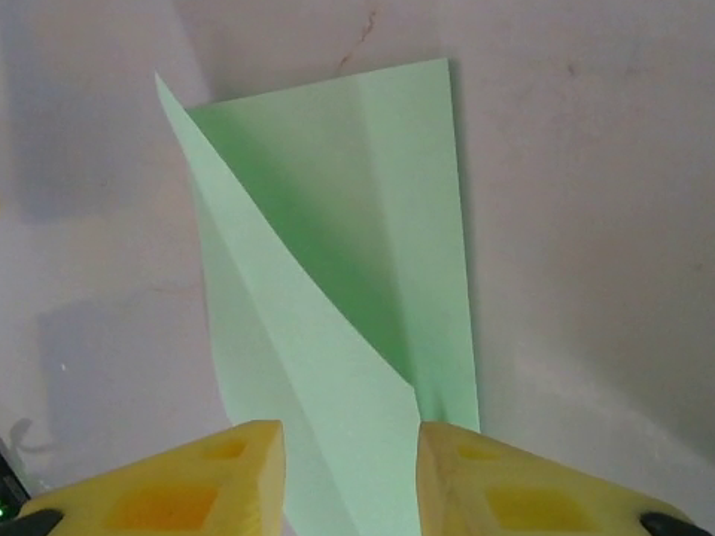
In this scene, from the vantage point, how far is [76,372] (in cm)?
29.0

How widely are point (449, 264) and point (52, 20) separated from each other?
0.190 meters

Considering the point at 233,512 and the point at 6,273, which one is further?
the point at 6,273

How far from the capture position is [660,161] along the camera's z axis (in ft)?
0.284

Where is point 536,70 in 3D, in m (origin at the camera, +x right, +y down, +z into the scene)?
(0.030, -0.033, 0.096)

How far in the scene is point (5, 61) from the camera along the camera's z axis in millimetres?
258

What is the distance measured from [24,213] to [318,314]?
0.705 feet

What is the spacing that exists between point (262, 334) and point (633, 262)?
4.15 inches

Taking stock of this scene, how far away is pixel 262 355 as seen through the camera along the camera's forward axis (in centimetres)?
17.1

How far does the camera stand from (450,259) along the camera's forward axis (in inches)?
4.61

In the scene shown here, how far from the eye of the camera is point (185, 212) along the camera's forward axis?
0.182 metres

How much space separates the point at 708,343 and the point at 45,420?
14.42 inches

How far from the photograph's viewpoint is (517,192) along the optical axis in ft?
0.340

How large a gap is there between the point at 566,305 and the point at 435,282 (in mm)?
28

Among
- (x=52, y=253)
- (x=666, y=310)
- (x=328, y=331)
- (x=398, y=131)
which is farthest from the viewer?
(x=52, y=253)

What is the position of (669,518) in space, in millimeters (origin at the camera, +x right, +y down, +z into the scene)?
(34, 27, 65)

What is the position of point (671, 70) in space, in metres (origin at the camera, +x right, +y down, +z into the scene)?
(0.045, -0.028, 0.083)

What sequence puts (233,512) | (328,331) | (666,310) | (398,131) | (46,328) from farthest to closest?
1. (46,328)
2. (328,331)
3. (398,131)
4. (666,310)
5. (233,512)

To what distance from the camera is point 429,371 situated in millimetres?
128

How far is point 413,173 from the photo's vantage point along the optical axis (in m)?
0.118

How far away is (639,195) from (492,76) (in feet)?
0.104

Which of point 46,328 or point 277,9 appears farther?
point 46,328

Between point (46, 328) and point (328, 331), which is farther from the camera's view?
point (46, 328)
